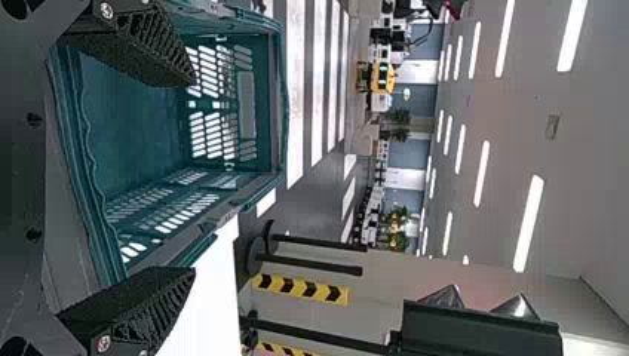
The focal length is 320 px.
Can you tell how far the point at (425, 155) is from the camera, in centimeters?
Estimated at 1265.0 cm.
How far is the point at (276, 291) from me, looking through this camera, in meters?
It's roughly 2.571 m from the lens.
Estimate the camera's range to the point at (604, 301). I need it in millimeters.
Looks like 2425 mm.
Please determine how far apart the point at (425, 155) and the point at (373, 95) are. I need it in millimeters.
I'd say 4996 mm.
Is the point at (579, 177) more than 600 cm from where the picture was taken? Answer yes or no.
no
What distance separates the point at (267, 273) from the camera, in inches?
That's 105.7 in.
